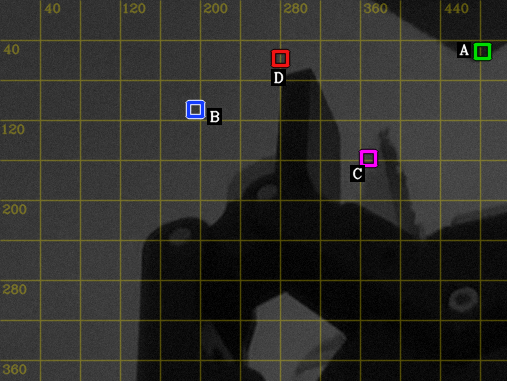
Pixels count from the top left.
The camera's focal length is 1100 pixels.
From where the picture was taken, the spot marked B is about 0.396 meters away.
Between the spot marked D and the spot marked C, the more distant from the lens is the spot marked C.
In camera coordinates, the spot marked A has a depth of 0.295 meters.
